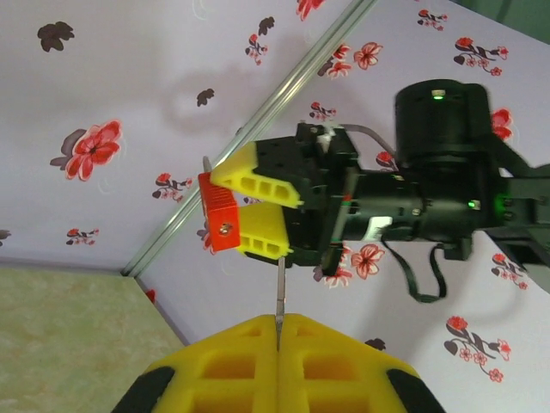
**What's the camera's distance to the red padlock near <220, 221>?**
Approximately 0.224m.

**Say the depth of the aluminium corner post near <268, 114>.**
Approximately 0.784m.

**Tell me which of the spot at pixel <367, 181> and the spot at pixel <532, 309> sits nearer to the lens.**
The spot at pixel <367, 181>.

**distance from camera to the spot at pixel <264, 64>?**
Approximately 0.706m.

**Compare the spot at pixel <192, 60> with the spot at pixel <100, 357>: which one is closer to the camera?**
The spot at pixel <100, 357>.

